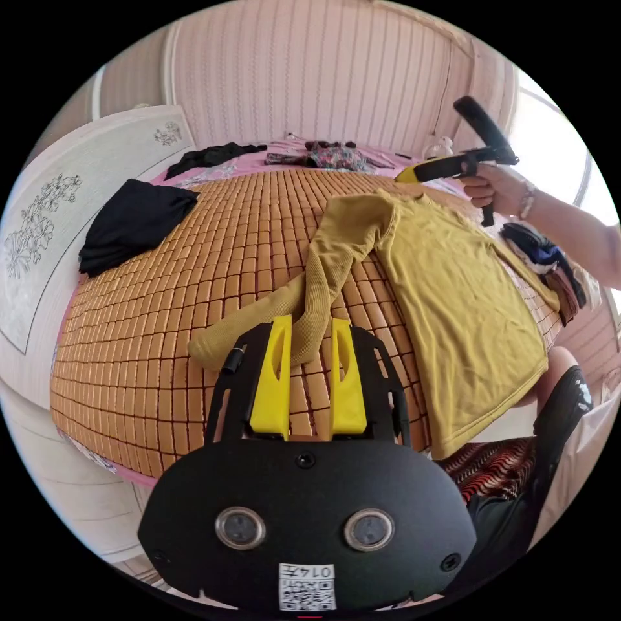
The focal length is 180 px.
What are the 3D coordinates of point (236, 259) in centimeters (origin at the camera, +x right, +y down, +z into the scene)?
(-13.1, -9.5, 28.4)

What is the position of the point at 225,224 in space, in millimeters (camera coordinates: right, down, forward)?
(-194, -201, 343)

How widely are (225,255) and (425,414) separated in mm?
380

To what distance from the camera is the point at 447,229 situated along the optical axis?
0.390 meters

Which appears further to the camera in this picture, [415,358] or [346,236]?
[346,236]

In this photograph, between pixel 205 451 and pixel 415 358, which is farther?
pixel 415 358

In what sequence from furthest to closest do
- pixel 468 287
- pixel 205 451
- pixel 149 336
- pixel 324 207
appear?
1. pixel 324 207
2. pixel 468 287
3. pixel 149 336
4. pixel 205 451

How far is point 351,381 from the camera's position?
0.078 meters

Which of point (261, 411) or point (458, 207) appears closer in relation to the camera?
point (261, 411)

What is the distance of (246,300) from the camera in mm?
240

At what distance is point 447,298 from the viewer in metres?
0.255

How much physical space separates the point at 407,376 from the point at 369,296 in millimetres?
119

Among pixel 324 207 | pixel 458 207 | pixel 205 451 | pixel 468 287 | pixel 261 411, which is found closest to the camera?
pixel 205 451

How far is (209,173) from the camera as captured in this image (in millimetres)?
599

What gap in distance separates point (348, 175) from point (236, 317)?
2.210 feet

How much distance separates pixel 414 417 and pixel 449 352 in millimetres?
104

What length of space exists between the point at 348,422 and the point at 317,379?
133mm

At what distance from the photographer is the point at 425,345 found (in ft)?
0.687

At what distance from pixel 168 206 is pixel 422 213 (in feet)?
2.325

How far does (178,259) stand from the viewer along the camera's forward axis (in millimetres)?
287

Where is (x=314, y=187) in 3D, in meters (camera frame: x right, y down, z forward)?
(0.001, -0.376, 0.459)

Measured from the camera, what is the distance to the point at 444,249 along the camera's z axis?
1.084 ft

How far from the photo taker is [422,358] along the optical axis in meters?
0.199
